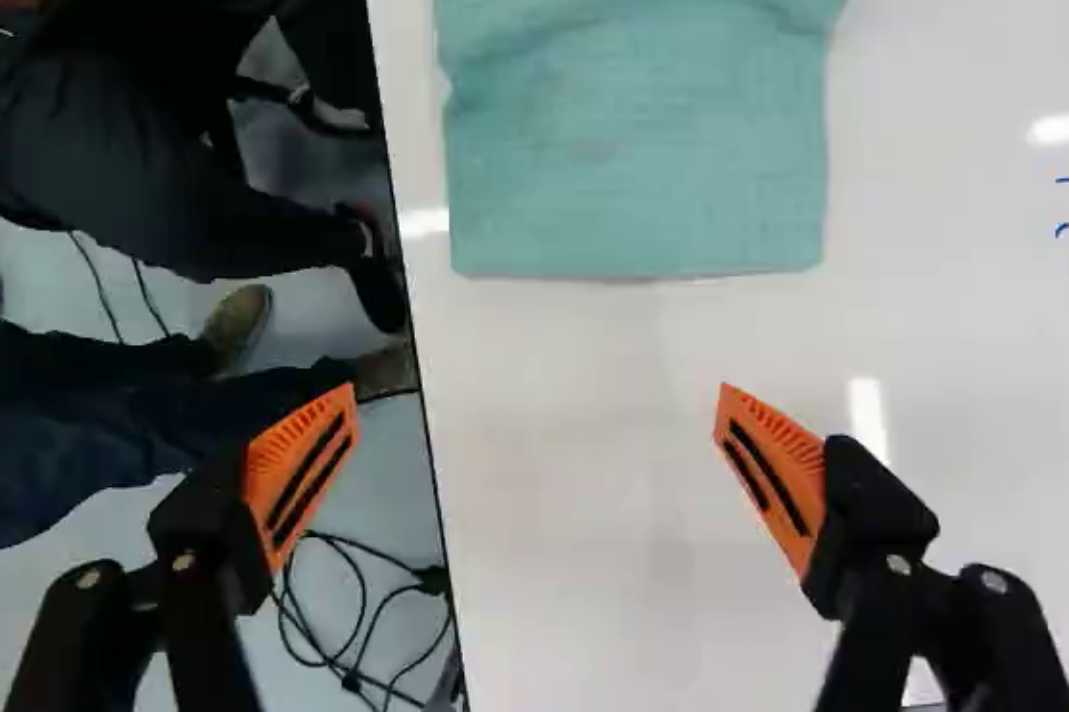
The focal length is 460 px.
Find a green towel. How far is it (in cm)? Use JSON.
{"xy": [634, 66], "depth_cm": 19.1}
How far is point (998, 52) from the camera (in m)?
0.190
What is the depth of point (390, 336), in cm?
104.6
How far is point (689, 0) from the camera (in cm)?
18.8
